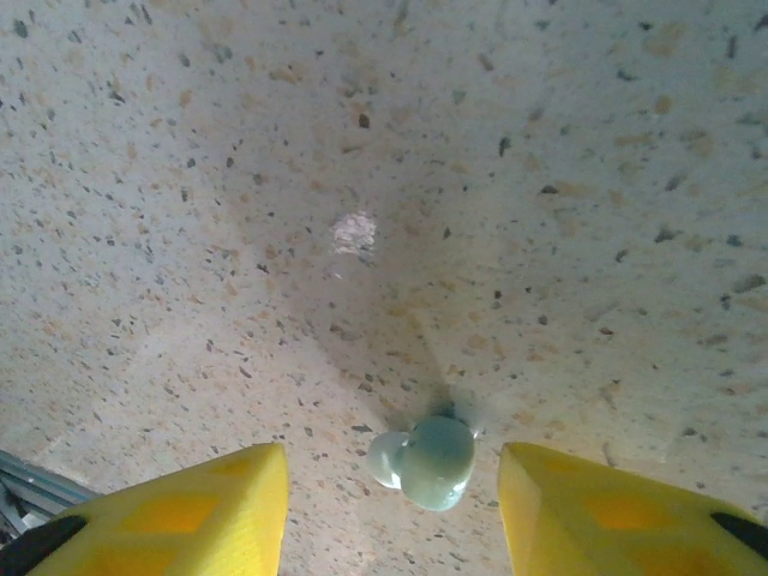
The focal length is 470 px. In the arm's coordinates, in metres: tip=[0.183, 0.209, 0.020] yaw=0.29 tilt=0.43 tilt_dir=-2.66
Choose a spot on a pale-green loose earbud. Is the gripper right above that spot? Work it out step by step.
Pale-green loose earbud: pixel (431, 461)
Where the gripper would land: (402, 449)
Error right in the picture ≈ 0.007 m
Error up in the picture ≈ 0.001 m
Picture right, in the arm's axes = (cos(yaw), sin(yaw)) = (cos(0.29), sin(0.29)) = (0.958, 0.286)
Picture up, in the arm's axes = (-sin(yaw), cos(yaw)) = (-0.286, 0.958)
Move = error right × picture right + error up × picture up = 0.007 × (0.958, 0.286) + 0.001 × (-0.286, 0.958) = (0.006, 0.003) m
New position = tip + move = (0.183, 0.209) + (0.006, 0.003) = (0.189, 0.212) m
Distance to move = √(0.006² + 0.003²) = 0.007 m
Lined up (within 0.02 m)? 0.007 < 0.02, so yes
